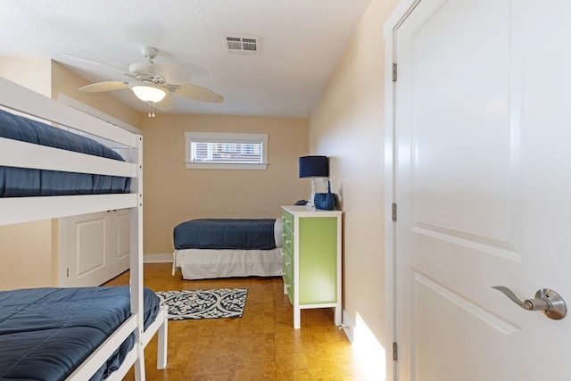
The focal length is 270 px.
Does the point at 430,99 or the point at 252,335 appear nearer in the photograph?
the point at 430,99

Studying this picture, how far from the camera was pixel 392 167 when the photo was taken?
136 cm

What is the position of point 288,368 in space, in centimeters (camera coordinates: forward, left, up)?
(170, -2, -114)

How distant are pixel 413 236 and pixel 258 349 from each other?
4.64 feet

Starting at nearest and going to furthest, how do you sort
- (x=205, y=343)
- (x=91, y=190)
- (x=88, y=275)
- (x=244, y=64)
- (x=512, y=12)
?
(x=512, y=12), (x=91, y=190), (x=205, y=343), (x=244, y=64), (x=88, y=275)

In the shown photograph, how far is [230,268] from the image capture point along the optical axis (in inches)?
137

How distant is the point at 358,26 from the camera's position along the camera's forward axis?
76.4 inches

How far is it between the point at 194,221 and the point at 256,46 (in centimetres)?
251

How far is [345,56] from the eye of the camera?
2293 mm

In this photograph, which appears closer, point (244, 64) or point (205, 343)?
point (205, 343)

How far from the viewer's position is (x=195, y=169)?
446cm

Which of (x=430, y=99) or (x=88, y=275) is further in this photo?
(x=88, y=275)

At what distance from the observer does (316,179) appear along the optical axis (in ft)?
11.8

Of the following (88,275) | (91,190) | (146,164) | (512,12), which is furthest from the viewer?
(146,164)

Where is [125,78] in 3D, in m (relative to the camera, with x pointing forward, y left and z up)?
(2.86, 1.72, 1.20)

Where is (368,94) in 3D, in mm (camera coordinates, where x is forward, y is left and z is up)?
(1728, -543, 628)

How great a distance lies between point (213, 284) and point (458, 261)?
116 inches

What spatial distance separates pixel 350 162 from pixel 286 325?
4.85 ft

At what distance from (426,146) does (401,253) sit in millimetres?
538

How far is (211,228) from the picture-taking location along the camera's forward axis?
11.6 feet

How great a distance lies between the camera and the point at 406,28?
4.03 feet

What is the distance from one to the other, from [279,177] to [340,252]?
2483 millimetres

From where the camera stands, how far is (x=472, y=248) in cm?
85
